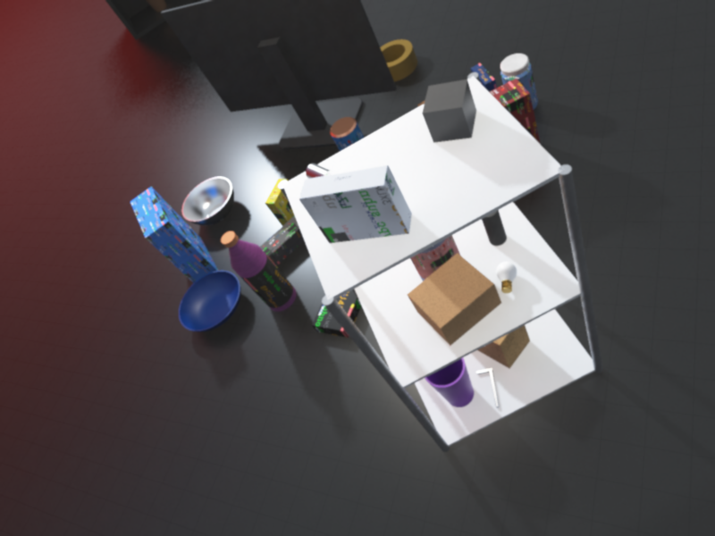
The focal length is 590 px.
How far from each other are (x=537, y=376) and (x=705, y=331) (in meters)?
0.259

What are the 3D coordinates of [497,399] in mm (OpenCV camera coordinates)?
(227, 214, 952)

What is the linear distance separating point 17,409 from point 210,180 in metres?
0.727

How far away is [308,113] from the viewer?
1.520 m

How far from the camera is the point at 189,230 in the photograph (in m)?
1.437

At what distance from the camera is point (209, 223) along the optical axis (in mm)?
1480

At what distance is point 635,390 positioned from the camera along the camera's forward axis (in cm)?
88.8

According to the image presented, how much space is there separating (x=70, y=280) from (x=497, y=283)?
128.4cm

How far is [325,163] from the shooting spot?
740mm

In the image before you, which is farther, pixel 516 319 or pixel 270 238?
pixel 270 238

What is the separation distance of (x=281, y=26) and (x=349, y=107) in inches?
11.81

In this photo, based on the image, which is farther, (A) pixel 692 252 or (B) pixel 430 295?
(A) pixel 692 252

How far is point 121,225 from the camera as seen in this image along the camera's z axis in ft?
5.532

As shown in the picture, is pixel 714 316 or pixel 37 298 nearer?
pixel 714 316

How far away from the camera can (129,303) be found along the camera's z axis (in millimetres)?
1470

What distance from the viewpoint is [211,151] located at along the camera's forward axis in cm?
172.8

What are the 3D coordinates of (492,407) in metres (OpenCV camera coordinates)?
(0.219, 0.227, 0.952)
